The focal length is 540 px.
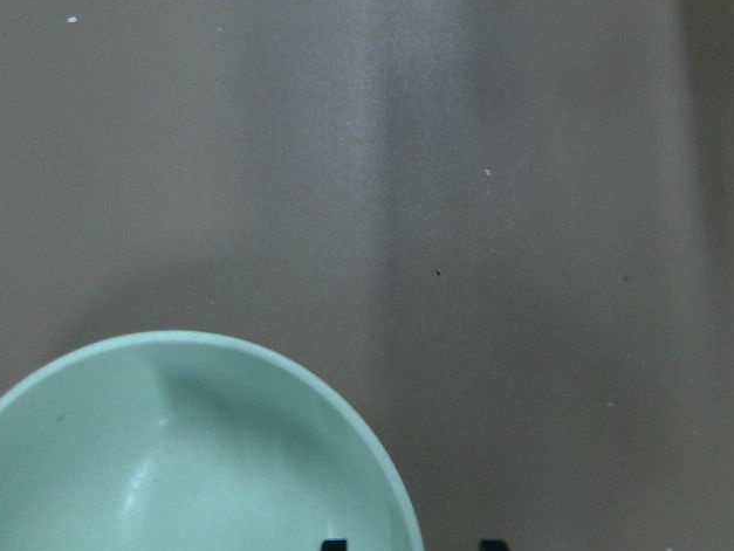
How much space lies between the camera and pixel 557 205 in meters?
0.209

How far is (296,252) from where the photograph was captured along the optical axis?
0.687ft

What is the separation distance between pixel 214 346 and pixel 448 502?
0.104 metres

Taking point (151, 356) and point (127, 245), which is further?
point (127, 245)

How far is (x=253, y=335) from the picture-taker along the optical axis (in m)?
0.205

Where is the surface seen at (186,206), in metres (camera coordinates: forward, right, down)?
(0.213, -0.071, -0.027)

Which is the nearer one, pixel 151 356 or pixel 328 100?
pixel 151 356

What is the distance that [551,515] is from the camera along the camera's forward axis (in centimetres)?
19.2

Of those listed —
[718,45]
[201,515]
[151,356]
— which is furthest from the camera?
[718,45]

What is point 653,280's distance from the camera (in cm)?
20.3

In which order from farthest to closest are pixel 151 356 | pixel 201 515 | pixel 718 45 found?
pixel 718 45
pixel 201 515
pixel 151 356

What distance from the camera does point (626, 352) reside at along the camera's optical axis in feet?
0.656

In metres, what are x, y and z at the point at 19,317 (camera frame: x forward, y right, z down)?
(0.208, -0.134, 0.016)

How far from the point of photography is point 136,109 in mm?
220

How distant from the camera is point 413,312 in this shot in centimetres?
20.4

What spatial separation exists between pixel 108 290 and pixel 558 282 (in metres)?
0.172

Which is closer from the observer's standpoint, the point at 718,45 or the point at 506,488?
the point at 506,488

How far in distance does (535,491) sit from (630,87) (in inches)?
6.32

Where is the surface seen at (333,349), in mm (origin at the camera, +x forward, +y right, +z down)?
(203, -13, 28)

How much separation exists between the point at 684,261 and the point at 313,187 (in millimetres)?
144

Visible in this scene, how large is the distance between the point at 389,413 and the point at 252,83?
14.2cm

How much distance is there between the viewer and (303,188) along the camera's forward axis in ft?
0.699

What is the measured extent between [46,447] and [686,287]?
0.228 meters
